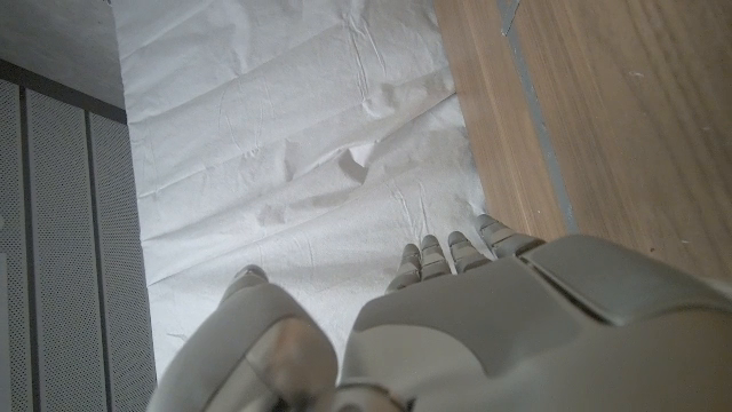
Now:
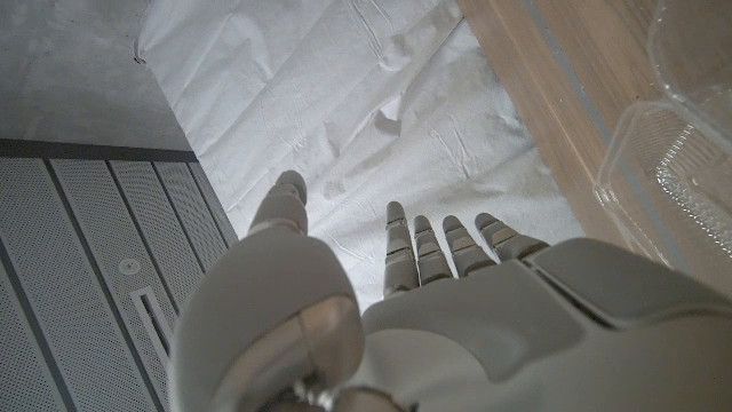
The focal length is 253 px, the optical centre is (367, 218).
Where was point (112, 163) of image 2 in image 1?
[28, 92]
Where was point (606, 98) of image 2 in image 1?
[600, 231]
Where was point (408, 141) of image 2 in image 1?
[370, 193]
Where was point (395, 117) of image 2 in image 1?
[362, 163]
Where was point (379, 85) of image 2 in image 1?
[355, 124]
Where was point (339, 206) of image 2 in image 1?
[272, 237]
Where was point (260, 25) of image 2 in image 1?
[250, 17]
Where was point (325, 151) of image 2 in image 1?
[277, 171]
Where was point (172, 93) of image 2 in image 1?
[126, 44]
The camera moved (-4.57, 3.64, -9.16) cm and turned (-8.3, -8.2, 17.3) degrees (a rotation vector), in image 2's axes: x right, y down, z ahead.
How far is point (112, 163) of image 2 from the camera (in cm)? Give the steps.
In image 1: (28, 92)
Lens distortion: small, but non-square pixels can throw off triangulation
Depth by eye ~ 128.5 cm
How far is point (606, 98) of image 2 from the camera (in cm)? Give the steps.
In image 1: (600, 231)
Lens distortion: small, but non-square pixels can throw off triangulation
Depth by eye ~ 25.1 cm
